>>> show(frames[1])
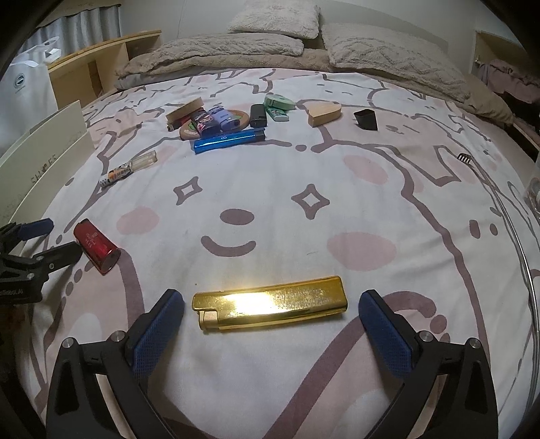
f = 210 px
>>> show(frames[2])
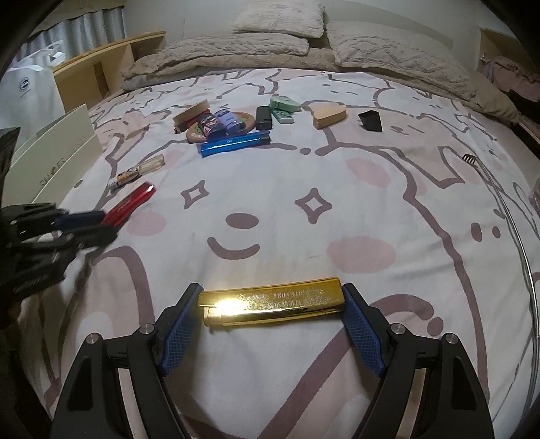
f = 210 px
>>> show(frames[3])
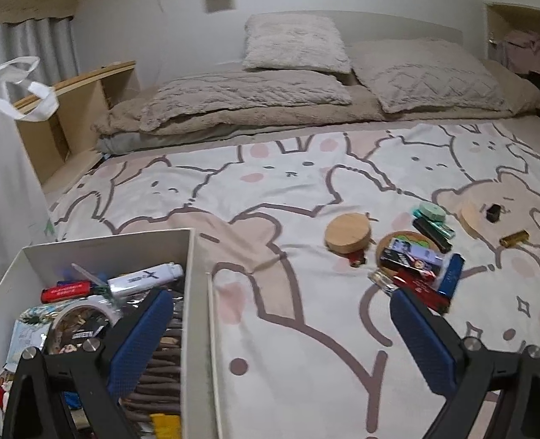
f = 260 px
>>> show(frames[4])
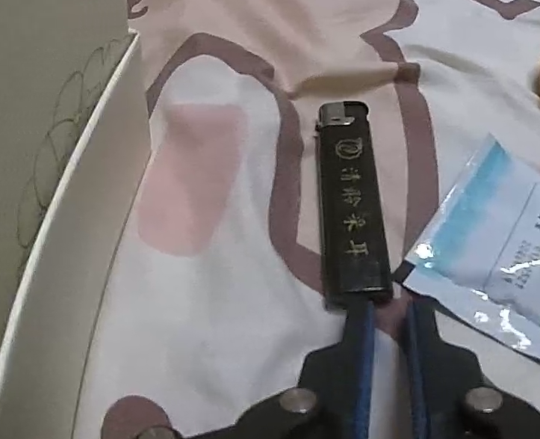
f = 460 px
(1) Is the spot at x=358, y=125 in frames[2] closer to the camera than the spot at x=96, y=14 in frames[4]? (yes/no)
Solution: No.
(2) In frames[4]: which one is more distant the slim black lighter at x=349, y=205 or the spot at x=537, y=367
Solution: slim black lighter at x=349, y=205
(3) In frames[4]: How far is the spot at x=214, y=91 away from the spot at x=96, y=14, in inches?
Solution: 3.0
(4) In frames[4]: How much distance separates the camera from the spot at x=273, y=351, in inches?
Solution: 4.7
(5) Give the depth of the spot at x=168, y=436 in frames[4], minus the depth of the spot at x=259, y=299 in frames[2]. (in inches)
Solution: -1.0
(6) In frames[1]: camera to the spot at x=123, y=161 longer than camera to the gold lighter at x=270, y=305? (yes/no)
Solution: Yes.
